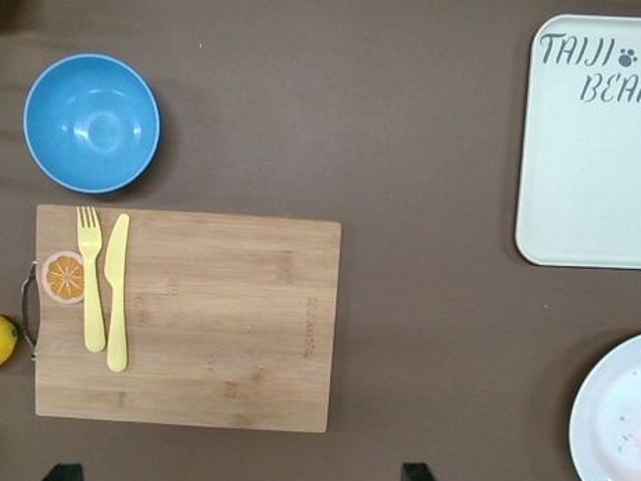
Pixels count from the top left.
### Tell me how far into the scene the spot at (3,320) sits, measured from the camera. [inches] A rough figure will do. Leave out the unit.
22

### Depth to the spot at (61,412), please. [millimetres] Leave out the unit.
572

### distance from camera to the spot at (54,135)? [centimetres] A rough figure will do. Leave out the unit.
54

